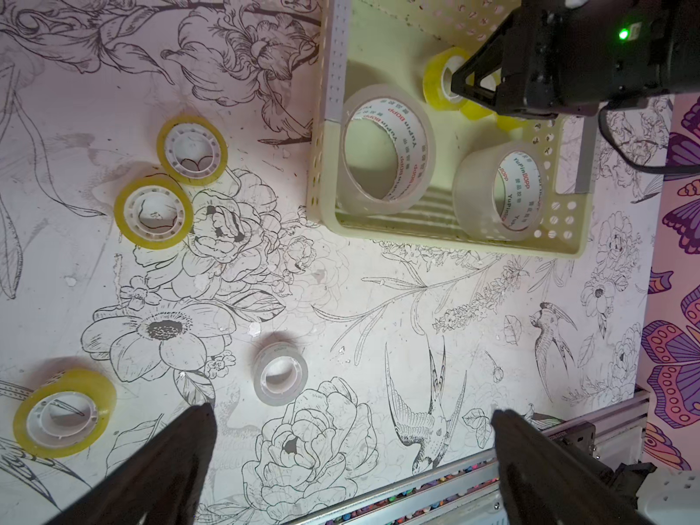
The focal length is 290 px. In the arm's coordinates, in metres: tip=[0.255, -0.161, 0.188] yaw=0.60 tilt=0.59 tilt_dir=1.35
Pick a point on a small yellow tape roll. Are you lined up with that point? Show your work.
Small yellow tape roll: pixel (62, 416)
Spot straight below the gripper: (261, 304)
Offset right in the picture ≈ -0.137 m
Offset up in the picture ≈ -0.062 m
Picture right, in the arm's axes = (cos(yaw), sin(yaw)) = (cos(0.60), sin(0.60)) = (0.825, 0.565)
Picture up, in the arm's axes = (-sin(yaw), cos(yaw)) = (-0.565, 0.825)
Move = offset right * picture right + offset up * picture up = -0.137 * (0.825, 0.565) + (-0.062) * (-0.565, 0.825) = (-0.078, -0.129) m
New position = tip + move = (0.255, -0.161) + (-0.078, -0.129) = (0.177, -0.290) m
Distance to move = sqrt((-0.078)^2 + (-0.129)^2) = 0.151 m
Lined up (within 0.02 m)? 0.151 >= 0.02, so no
